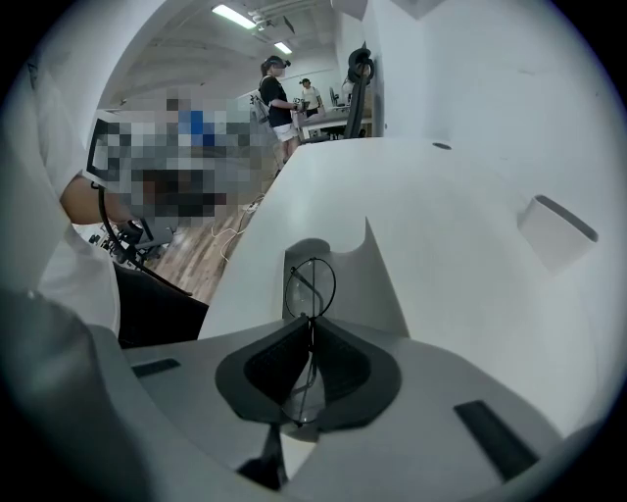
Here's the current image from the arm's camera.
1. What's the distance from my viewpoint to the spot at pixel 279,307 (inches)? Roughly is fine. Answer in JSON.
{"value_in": 6}
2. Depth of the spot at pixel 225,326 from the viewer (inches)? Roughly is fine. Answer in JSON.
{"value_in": 6}
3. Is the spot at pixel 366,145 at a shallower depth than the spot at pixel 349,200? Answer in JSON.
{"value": false}
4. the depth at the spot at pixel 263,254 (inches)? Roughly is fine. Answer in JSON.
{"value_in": 8}
